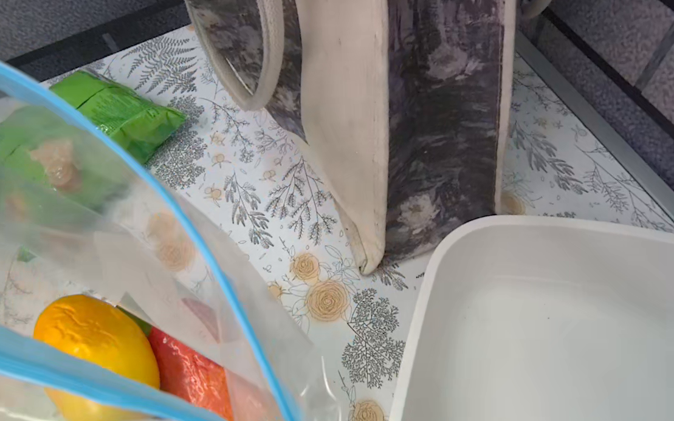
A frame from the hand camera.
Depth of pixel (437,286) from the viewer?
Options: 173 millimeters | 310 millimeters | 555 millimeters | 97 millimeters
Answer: 310 millimeters
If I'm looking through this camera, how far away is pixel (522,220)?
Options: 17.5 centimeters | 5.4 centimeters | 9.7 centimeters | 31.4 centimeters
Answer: 31.4 centimeters
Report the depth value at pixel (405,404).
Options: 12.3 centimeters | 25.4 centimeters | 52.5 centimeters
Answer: 25.4 centimeters
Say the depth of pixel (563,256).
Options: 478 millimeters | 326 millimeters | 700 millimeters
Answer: 326 millimeters
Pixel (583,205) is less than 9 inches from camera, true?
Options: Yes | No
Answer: No
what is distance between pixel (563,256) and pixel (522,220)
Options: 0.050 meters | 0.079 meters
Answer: 0.050 meters
